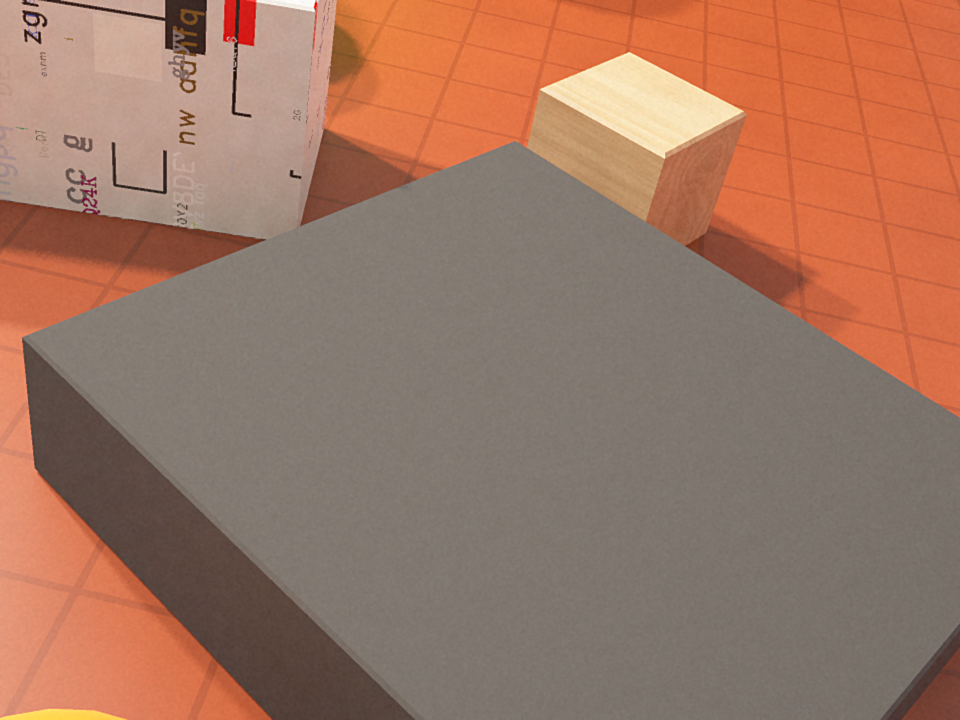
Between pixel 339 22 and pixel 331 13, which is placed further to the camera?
pixel 339 22

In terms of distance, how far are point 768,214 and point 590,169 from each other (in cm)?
8.8

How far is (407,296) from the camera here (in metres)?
0.279

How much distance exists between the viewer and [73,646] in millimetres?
240

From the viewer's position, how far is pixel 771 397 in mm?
273

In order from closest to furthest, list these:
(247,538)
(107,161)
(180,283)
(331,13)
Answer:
(247,538) < (180,283) < (107,161) < (331,13)

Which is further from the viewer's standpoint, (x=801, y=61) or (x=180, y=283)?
(x=801, y=61)

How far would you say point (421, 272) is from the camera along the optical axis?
0.287 m

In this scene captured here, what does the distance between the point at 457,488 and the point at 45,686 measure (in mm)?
88

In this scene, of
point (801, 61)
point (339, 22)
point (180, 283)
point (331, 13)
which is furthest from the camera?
point (801, 61)

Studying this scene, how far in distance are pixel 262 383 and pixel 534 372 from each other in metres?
0.060

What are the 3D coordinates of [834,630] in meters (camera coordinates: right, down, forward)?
(0.066, 0.050, 0.223)

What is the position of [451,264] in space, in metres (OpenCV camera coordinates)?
(-0.007, -0.023, 0.291)

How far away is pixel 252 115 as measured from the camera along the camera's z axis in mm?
328

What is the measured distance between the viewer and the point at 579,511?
235 millimetres

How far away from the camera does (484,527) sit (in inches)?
8.97

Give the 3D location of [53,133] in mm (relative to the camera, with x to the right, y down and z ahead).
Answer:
(-118, -63, 332)

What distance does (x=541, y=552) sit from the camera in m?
0.226

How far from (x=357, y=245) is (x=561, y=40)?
23.8 cm

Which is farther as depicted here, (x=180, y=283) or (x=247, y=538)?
(x=180, y=283)

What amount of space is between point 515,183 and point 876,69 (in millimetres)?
273

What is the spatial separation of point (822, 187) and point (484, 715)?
297 millimetres

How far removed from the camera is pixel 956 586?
0.237m
